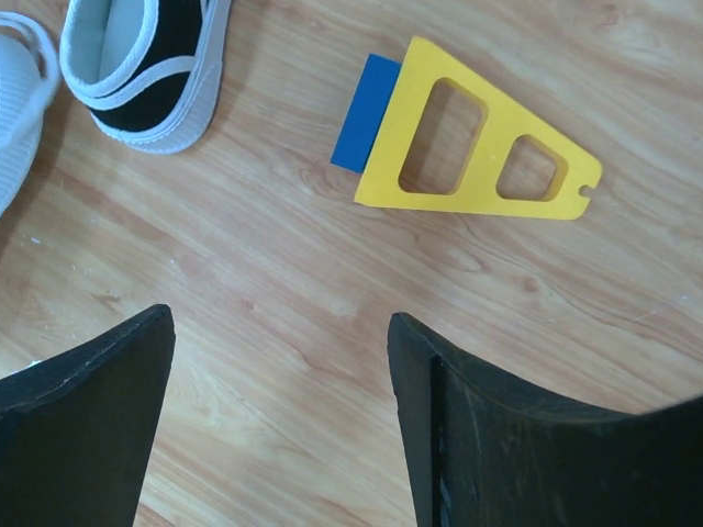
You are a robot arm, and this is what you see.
Operator: Is the straight-line distance from the robot's fingertips to the yellow block seen at (x=510, y=123) at most 8.4 centimeters? Answer yes or no.
Robot: No.
Operator: Given the fingertips' 25 centimeters straight-line range, does the blue block seen at (x=381, y=68) lie out of range? Answer yes or no.
Robot: No.
Operator: To close up the space between the gripper and the shoe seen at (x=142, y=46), which way should the gripper move sideways?
Robot: left
